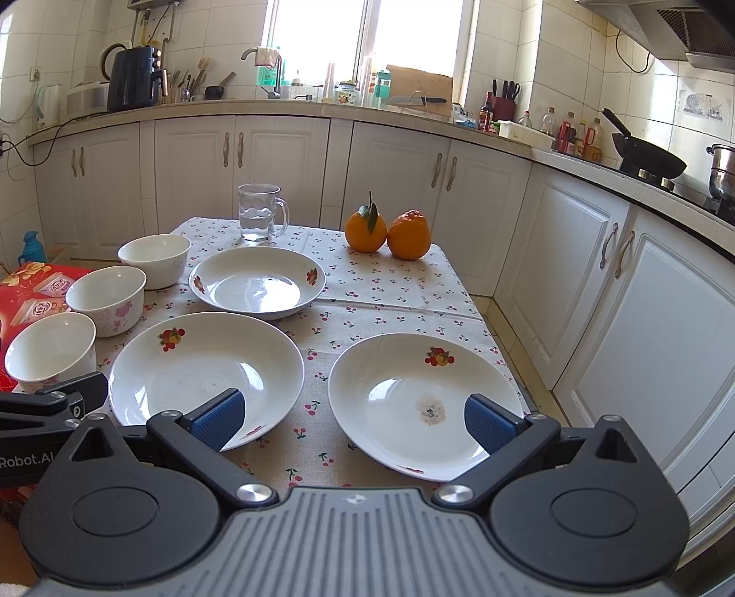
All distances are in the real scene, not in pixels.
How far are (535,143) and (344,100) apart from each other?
896 mm

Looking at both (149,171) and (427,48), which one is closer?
(149,171)

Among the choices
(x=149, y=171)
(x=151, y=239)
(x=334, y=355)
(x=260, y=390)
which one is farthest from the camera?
(x=149, y=171)

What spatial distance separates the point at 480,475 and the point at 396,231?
22.66 inches

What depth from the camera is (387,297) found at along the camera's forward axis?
1.631 feet

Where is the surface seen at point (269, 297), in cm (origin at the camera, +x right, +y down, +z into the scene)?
(-11.4, -2.4, 44.5)

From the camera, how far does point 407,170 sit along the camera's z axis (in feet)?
4.047

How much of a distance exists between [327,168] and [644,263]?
1120mm

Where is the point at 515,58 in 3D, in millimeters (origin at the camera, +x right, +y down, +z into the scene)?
(865, -1390, 1308)

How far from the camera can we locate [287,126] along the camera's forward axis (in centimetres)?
113.3

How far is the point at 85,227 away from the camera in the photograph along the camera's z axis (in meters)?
1.285

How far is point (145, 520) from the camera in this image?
0.042m

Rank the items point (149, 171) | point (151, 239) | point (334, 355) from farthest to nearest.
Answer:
point (149, 171)
point (151, 239)
point (334, 355)

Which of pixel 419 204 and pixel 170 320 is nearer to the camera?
pixel 170 320

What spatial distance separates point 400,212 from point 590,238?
742mm

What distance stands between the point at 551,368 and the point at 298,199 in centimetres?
113.4

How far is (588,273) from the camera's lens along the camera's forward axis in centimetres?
86.0

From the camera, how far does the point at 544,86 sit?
3.898ft

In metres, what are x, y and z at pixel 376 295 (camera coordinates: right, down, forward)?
(0.030, -0.029, 0.496)

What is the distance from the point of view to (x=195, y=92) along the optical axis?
1.363 m

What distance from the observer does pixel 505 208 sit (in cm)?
130.8

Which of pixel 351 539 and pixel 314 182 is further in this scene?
pixel 314 182

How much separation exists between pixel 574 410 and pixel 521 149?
98.9 cm
